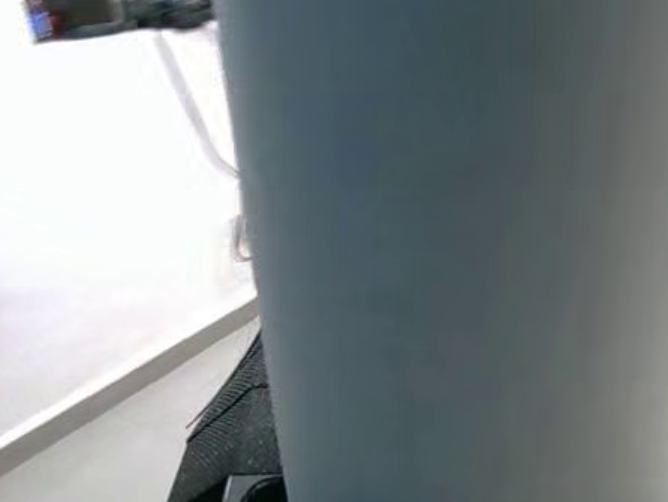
[request] Give me the range from the camera to pixel x=366, y=358. Use millimetres. Tell me briefly.
[reply] The camera depth at pixel x=366, y=358 is 52 millimetres.
[request] What's the depth to pixel x=406, y=63 in millimetres? Tell me briefly.
[reply] Measured from the camera, pixel x=406, y=63 is 41 millimetres away.
[request] Is pixel x=499, y=318 nearer than 23 millimetres to the camera or not? True or false?
[reply] false
[request] what is distance of pixel x=417, y=132 to the camera
Use millimetres. Tell me briefly.
[reply] The range from the camera to pixel x=417, y=132 is 43 millimetres.
[request] What depth does the camera see pixel x=375, y=318 at in millimetres? Tell me briefly.
[reply] Pixel x=375, y=318 is at a depth of 50 millimetres.
[request] So how far is pixel x=375, y=318 from pixel x=219, y=490 in millimetres? Tell me briefly.
[reply] The estimated distance from pixel x=219, y=490 to pixel x=375, y=318 is 28 millimetres.
